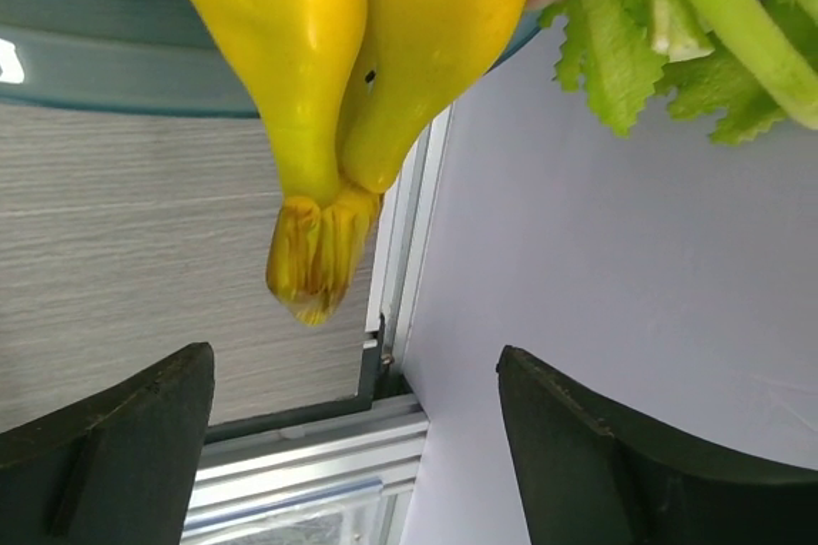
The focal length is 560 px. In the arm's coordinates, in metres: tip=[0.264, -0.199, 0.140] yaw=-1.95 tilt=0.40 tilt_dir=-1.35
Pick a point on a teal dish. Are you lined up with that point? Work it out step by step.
Teal dish: pixel (53, 54)
Where the gripper would land: (262, 163)
Error right in the picture ≈ -0.056 m
Error up in the picture ≈ 0.071 m
Picture right, in the arm's axes = (cos(yaw), sin(yaw)) = (cos(-1.95), sin(-1.95)) = (-0.370, -0.929)
Picture up, in the arm's axes = (-sin(yaw), cos(yaw)) = (0.929, -0.370)
Move = error right × picture right + error up × picture up = -0.056 × (-0.370, -0.929) + 0.071 × (0.929, -0.370) = (0.087, 0.026) m
New position = tip + move = (0.264, -0.199) + (0.087, 0.026) = (0.351, -0.173) m
Length of the move = √(0.087² + 0.026²) = 0.091 m
Lined up (within 0.02 m)? 0.091 ≥ 0.02, so no
